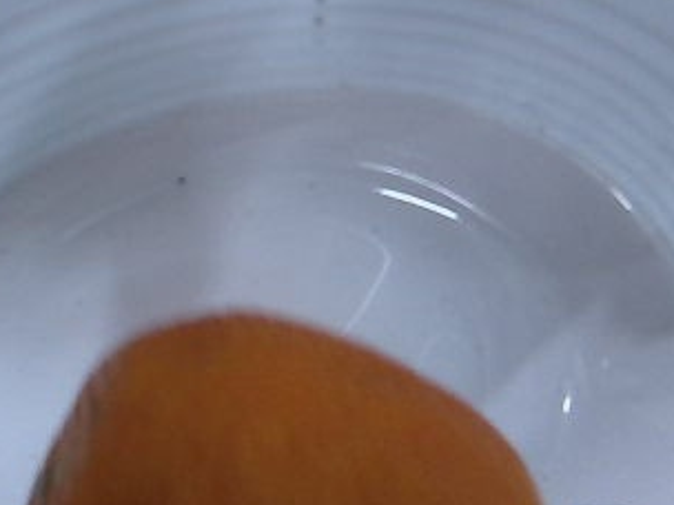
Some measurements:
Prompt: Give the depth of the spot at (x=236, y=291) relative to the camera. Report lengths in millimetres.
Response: 180 mm

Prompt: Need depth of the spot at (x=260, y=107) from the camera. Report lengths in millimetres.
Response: 150 mm

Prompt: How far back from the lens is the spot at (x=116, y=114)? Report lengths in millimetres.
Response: 141 mm

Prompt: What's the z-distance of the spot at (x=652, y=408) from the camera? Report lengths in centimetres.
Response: 20.2 cm

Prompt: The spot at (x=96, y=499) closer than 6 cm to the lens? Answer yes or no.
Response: no

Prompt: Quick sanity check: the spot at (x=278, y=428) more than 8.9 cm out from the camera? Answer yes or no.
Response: yes

